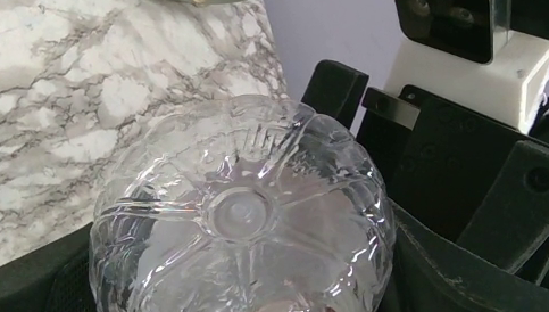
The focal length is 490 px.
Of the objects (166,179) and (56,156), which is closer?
(166,179)

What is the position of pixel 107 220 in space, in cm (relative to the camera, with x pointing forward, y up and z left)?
(10.1, -1.3, 3.4)

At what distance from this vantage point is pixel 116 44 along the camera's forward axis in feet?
1.64

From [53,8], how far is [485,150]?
40.3 centimetres

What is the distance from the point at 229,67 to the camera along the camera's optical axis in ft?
2.24

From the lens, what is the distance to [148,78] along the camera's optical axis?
53.1 centimetres

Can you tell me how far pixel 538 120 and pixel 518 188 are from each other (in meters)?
0.10

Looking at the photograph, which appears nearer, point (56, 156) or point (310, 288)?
point (310, 288)

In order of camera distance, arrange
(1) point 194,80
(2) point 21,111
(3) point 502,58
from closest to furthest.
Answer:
1. (3) point 502,58
2. (2) point 21,111
3. (1) point 194,80

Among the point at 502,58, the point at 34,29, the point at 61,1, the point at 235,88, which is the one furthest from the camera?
the point at 235,88

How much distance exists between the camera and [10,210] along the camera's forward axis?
14.35 inches

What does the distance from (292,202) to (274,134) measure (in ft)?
0.06

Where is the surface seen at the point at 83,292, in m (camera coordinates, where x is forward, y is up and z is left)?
(0.095, -0.026, 0.037)

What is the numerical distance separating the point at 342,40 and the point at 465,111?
675mm

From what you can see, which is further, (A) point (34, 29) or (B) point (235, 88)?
(B) point (235, 88)

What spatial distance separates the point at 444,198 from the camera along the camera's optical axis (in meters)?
0.18

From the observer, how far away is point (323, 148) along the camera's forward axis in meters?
0.11

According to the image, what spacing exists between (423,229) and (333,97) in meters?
0.09

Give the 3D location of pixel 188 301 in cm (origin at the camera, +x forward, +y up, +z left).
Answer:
(9.0, -2.6, 1.6)

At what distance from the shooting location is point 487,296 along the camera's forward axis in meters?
0.07

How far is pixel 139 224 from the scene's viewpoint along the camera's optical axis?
98 millimetres

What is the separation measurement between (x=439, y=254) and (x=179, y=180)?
2.11 inches

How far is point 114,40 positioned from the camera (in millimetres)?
496
